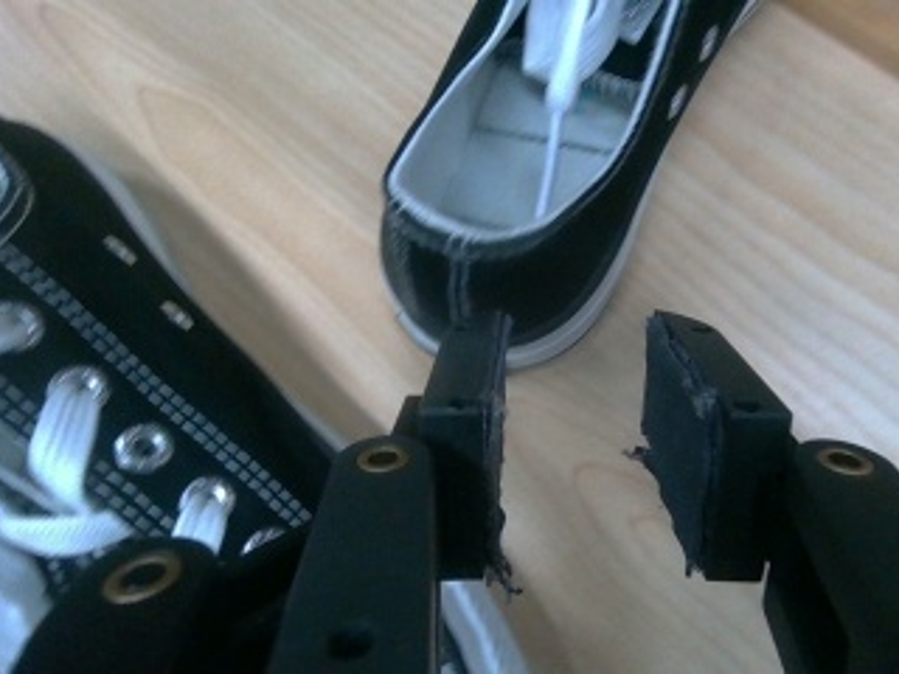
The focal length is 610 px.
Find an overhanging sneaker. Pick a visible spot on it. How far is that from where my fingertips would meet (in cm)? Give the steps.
Where the fingertips would meet: pixel (564, 371), depth ≈ 11.2 cm
Overhanging sneaker: pixel (518, 175), depth ≈ 19.5 cm
Forward = object depth − fingertip depth = 19.5 − 11.2 = 8.3 cm
Right of the fingertips ≈ -0.8 cm
Down from the fingertips ≈ -5.8 cm
Straight-line distance = √(forward² + right² + down²) = √(8.3² + (-0.8)² + (-5.8)²) = 10.2 cm
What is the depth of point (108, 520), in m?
0.11
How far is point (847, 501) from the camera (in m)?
0.06
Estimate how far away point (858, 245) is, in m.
0.20
